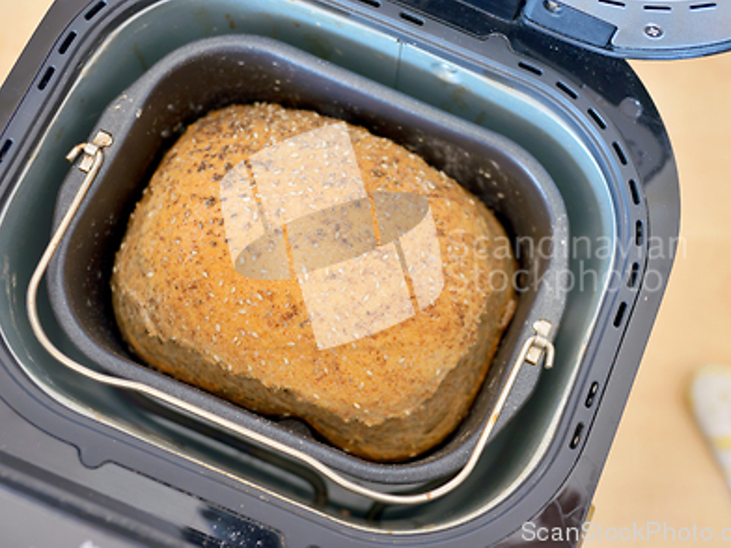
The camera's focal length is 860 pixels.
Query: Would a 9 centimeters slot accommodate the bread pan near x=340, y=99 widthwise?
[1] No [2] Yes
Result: [1]
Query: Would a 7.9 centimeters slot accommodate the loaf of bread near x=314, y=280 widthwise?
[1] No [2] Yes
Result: [1]
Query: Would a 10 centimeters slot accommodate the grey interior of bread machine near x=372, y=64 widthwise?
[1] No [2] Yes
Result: [1]
